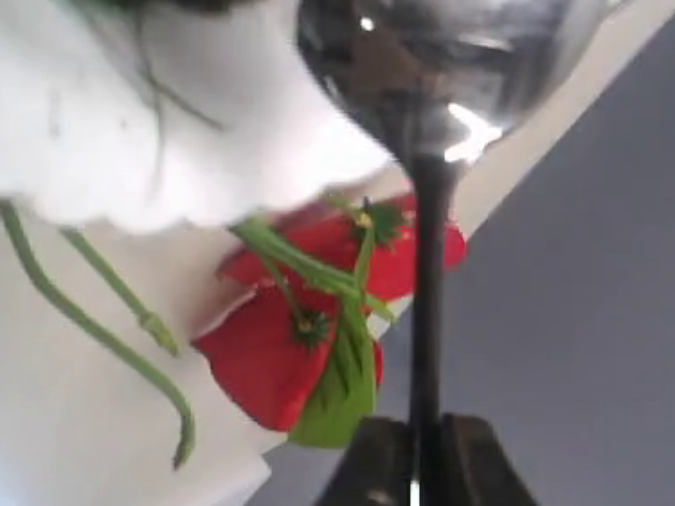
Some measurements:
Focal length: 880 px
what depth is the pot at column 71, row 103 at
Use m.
Maybe 0.099 metres.
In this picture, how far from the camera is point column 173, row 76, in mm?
119 millimetres from the camera.
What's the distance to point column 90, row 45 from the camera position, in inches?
Point column 90, row 45 sits about 4.3 inches away.
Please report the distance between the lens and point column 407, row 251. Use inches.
I'd say 13.5 inches.
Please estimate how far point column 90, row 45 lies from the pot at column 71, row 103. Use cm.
About 1.4 centimetres apart.
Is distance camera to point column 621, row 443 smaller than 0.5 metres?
No.
